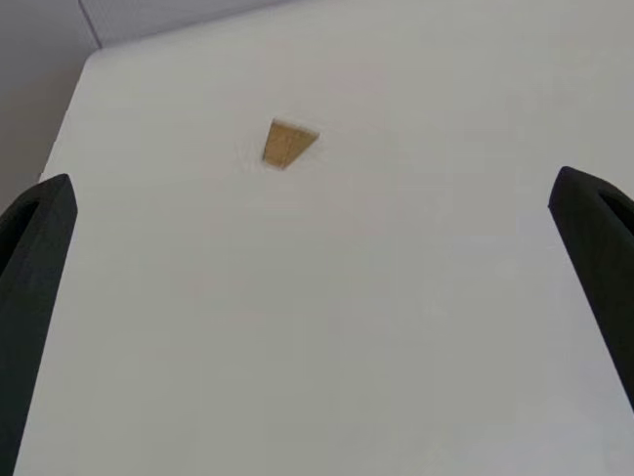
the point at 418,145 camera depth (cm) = 48.1
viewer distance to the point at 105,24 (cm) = 70.1
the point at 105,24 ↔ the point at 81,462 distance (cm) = 52.9
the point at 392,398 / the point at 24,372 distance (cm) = 26.6
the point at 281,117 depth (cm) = 54.2
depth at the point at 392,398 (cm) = 33.5
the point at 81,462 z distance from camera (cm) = 33.7
